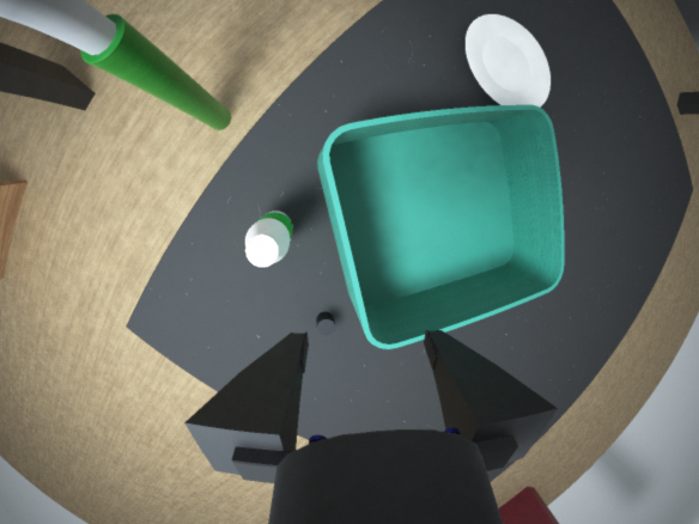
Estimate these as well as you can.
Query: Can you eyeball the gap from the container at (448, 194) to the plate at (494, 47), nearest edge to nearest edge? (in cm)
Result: 2.8 centimetres
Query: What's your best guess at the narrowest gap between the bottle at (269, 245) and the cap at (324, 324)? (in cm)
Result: 11.7 centimetres
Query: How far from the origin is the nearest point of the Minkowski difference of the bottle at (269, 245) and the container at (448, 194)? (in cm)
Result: 5.2 centimetres
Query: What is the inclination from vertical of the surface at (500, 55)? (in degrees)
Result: 90 degrees
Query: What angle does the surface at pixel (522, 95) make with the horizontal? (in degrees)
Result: 20 degrees
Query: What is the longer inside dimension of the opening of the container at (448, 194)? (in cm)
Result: 28.2 centimetres
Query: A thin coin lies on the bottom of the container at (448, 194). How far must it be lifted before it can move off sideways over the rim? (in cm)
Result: 11.6 centimetres
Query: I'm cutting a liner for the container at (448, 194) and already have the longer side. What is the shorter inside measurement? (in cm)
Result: 23.7 centimetres
